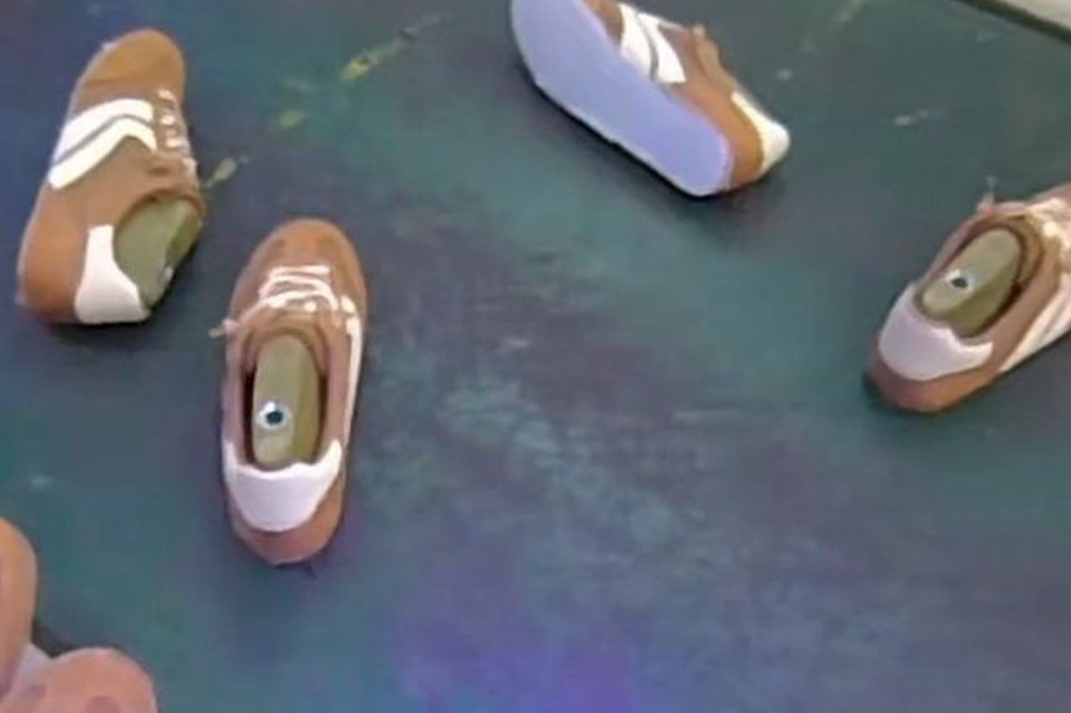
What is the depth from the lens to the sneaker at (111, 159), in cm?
85.6
